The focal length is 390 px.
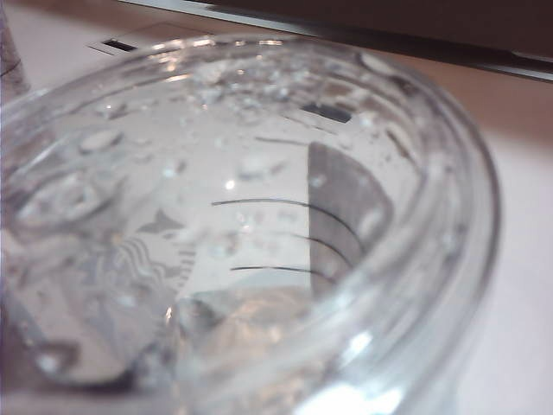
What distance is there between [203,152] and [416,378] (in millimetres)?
194

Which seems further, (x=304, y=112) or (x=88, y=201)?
(x=304, y=112)

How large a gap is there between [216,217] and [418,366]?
126 mm

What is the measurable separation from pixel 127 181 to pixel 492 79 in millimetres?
285

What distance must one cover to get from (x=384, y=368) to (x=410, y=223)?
78mm

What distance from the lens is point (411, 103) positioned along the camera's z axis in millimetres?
294

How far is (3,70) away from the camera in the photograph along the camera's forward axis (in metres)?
0.200

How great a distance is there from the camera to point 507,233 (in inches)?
7.26

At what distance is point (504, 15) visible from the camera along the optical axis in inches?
11.35

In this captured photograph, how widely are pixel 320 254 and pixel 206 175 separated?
0.098m

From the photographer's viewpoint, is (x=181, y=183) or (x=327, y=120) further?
(x=327, y=120)

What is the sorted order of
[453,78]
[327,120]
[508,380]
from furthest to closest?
[453,78]
[327,120]
[508,380]

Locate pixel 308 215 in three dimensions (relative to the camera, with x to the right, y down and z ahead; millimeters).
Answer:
(15, 5, 219)

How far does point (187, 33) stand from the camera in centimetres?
48.5

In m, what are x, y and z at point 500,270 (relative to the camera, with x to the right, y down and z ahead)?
(0.093, 0.027, 0.168)

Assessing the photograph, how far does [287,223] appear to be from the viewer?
21.5 cm

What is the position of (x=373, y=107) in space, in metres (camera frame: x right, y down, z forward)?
(0.070, -0.075, 0.299)

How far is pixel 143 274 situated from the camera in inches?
7.51

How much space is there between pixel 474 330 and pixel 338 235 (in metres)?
0.079

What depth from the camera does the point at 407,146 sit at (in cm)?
25.5

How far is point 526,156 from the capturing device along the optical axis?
9.03 inches

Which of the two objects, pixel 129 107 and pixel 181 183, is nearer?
pixel 181 183

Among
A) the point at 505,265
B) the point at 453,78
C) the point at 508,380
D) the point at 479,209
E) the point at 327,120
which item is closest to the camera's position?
the point at 508,380
